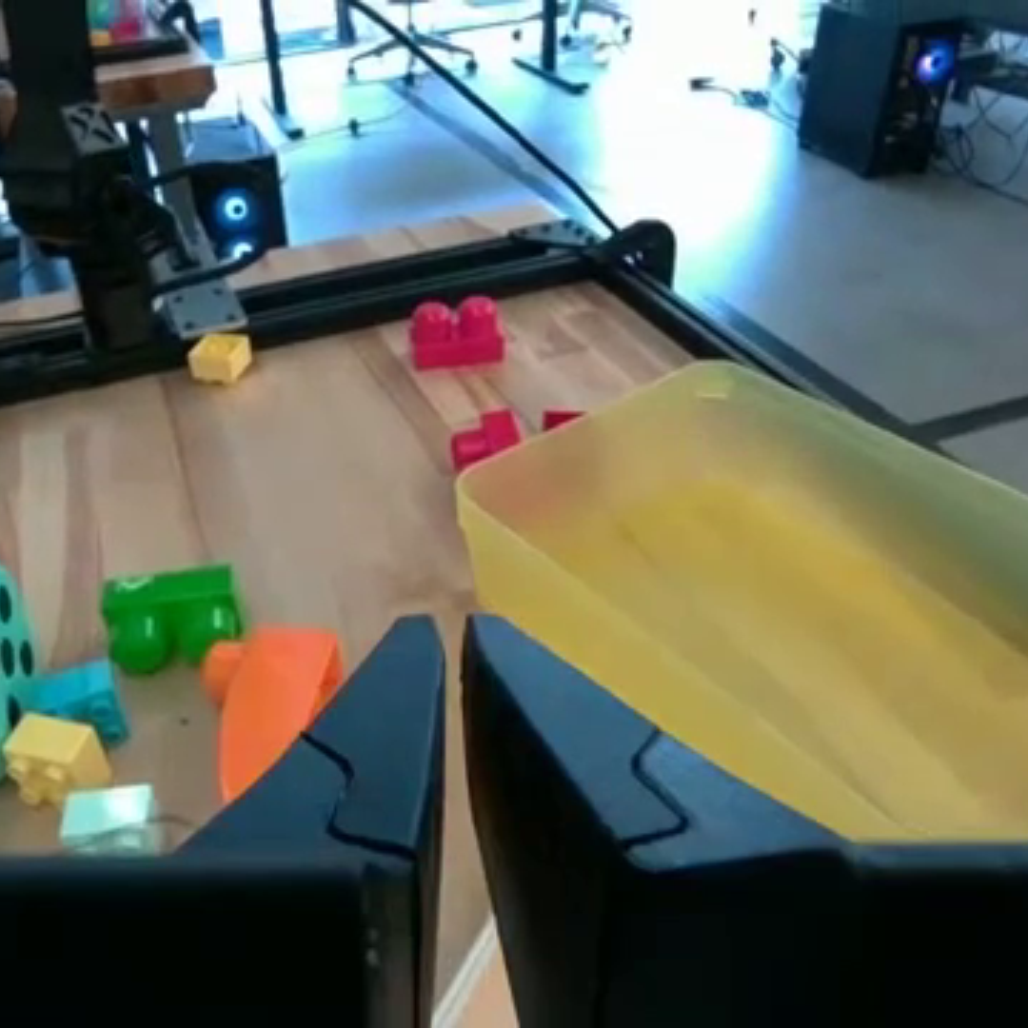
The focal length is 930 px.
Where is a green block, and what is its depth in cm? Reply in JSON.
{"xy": [169, 612], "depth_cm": 43.1}
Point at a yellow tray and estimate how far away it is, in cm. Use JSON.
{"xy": [912, 646], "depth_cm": 41.5}
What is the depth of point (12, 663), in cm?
39.7
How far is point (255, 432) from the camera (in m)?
0.602
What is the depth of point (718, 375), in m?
0.507
